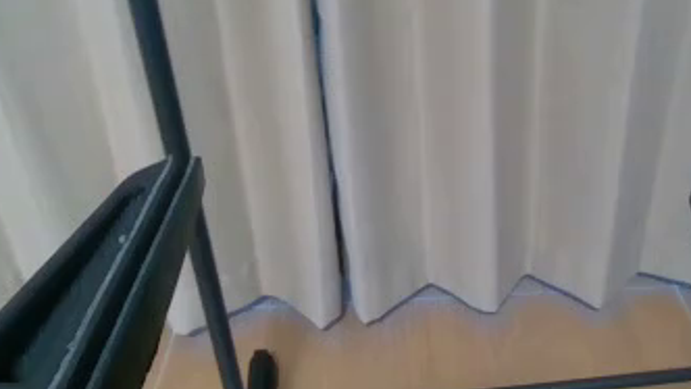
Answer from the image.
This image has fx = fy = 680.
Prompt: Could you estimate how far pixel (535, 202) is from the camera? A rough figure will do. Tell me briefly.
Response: 38 inches, roughly.

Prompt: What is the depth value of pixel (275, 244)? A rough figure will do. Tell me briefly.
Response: 41 inches from the camera.

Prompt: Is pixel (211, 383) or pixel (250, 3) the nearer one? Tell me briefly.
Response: pixel (250, 3)

